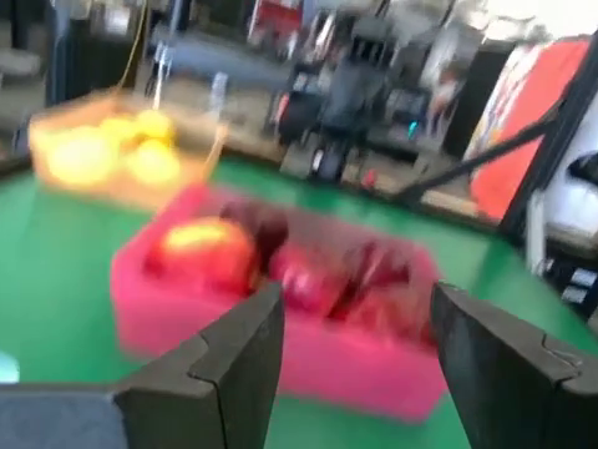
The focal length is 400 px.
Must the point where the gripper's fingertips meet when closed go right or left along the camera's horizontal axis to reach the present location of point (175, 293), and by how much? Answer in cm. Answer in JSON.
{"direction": "left", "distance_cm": 9.4}

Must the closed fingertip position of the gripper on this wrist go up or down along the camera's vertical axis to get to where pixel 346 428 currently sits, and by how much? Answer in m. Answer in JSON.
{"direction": "down", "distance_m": 0.118}

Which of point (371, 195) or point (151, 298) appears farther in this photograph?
point (371, 195)

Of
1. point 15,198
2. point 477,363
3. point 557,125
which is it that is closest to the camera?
point 477,363

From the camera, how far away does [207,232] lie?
31.5 cm

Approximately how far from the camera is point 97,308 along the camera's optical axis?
0.320 meters

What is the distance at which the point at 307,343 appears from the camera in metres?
0.260

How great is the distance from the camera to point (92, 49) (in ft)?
4.905

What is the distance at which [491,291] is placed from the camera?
0.534 metres

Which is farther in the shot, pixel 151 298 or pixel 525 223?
pixel 525 223

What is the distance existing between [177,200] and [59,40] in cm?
140.5

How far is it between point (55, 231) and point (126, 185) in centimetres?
9.7

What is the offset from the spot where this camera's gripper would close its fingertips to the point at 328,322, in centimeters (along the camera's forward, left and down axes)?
(20.2, -0.6, 5.5)

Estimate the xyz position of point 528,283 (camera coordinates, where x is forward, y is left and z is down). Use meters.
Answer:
(0.599, -0.355, 0.091)

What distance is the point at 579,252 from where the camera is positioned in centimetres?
75.8

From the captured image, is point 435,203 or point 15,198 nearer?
point 15,198

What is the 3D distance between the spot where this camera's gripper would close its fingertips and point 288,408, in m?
0.198

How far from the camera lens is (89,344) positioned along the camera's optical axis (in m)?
0.286

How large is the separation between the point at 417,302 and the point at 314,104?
341mm

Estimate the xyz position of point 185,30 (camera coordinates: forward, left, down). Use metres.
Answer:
(1.078, 0.298, -0.509)

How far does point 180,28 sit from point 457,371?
1.170m

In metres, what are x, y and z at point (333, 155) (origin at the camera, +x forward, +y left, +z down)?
(0.718, -0.062, -0.123)

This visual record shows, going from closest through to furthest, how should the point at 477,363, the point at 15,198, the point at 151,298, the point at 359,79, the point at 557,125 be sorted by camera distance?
1. the point at 477,363
2. the point at 151,298
3. the point at 15,198
4. the point at 359,79
5. the point at 557,125

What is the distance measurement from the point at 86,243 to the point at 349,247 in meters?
0.257

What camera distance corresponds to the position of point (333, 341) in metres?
0.256

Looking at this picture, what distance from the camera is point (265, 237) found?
14.57 inches

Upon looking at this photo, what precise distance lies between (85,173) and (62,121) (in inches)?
3.59
